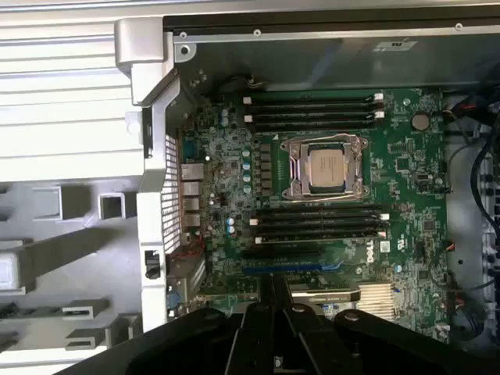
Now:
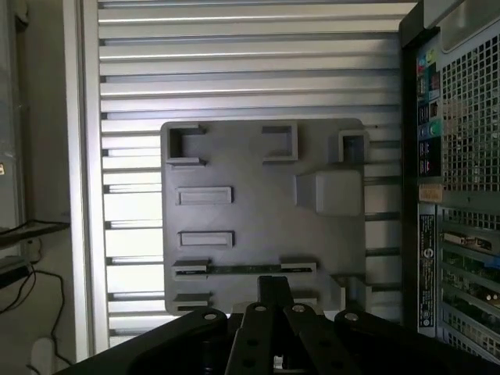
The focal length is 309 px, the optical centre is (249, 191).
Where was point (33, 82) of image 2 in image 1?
out of view
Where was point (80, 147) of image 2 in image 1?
out of view
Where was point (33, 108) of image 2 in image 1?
out of view
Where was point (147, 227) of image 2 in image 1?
out of view
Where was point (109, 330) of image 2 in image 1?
out of view
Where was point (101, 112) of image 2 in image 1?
out of view
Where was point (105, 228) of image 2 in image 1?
out of view
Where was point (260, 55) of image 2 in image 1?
[55, 122]
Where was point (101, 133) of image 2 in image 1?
out of view
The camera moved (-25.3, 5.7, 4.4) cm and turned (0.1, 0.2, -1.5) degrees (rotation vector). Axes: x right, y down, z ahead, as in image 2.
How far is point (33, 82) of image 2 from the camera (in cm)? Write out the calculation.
Same point in image 1: out of view, so can't triangulate
Depth by eye: about 115.1 cm
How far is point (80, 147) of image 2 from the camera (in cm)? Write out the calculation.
Same point in image 1: out of view, so can't triangulate
Depth by eye: about 33.5 cm
